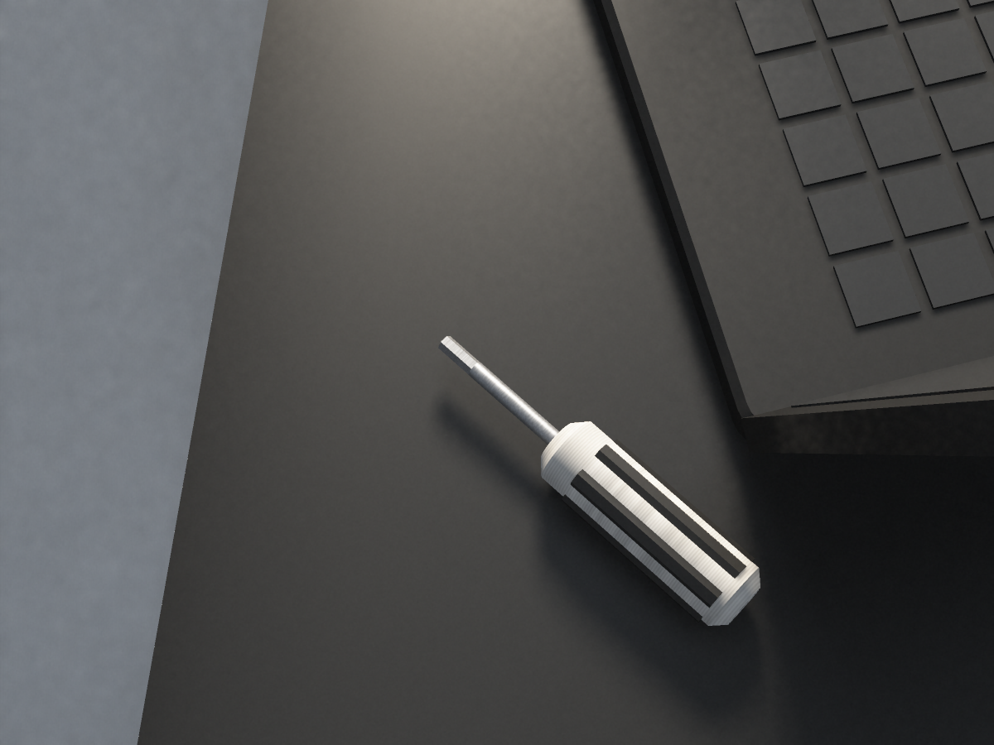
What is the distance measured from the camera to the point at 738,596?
33.2 cm

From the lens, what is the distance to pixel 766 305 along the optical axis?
361mm

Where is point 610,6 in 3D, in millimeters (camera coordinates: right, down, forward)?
(29, -93, 391)

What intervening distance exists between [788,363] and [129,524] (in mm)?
151

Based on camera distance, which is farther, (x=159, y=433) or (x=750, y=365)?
(x=750, y=365)

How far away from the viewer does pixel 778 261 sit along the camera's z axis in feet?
1.20

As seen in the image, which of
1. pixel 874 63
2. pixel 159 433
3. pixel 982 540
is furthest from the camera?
pixel 874 63

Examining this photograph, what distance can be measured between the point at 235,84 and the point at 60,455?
0.459ft

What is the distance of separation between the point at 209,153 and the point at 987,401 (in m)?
0.20

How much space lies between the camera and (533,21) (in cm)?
40.3

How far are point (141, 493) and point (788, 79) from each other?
0.609ft

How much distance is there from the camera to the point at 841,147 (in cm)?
37.5

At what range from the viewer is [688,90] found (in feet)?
1.25

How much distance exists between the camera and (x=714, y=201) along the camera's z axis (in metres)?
0.37

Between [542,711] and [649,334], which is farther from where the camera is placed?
[649,334]

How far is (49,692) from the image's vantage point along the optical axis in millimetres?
270

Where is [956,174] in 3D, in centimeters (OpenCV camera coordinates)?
(11.1, -4.8, 37.4)
